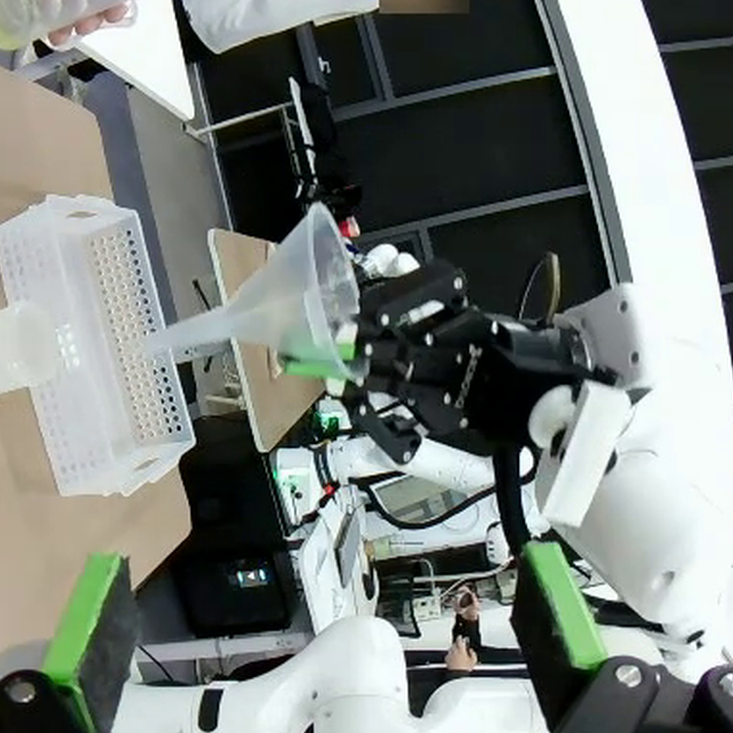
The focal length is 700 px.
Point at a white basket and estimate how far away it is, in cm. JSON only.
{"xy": [120, 403], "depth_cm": 80.5}
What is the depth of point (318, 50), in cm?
449.8
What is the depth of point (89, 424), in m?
0.617
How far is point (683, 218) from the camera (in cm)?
397.7
